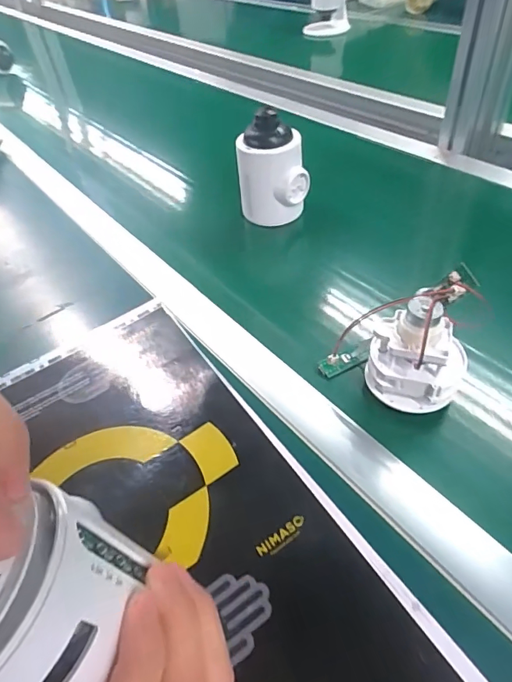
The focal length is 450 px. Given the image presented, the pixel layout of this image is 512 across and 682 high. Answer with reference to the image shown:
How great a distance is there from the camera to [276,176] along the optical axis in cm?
51.2

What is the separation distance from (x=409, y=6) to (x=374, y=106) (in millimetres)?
537

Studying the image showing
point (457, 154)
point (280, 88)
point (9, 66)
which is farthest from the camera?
point (9, 66)

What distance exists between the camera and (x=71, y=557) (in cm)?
14.8

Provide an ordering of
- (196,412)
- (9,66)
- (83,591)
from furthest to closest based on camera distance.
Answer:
1. (9,66)
2. (196,412)
3. (83,591)

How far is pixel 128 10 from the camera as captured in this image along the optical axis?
6.412ft

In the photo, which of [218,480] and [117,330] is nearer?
[218,480]

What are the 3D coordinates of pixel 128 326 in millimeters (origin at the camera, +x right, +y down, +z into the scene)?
(-128, -15, 447)

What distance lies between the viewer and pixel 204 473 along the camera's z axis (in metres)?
0.33

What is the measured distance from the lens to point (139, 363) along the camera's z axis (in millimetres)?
411

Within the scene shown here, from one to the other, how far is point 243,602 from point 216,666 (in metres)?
0.10

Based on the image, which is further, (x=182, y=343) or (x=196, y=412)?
(x=182, y=343)

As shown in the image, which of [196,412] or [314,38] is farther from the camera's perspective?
[314,38]

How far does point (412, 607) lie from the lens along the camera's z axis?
253 millimetres

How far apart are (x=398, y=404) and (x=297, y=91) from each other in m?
0.84

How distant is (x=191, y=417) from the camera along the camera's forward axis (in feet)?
1.20

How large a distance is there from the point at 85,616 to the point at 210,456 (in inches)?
7.51

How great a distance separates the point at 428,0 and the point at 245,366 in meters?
1.19

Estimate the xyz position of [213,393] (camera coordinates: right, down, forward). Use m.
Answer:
(-0.036, 0.044, 0.376)

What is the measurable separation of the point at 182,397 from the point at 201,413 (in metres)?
0.03

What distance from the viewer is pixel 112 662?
0.15 metres

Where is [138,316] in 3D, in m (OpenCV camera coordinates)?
(-0.119, -0.024, 0.453)

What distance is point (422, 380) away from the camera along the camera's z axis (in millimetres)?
323
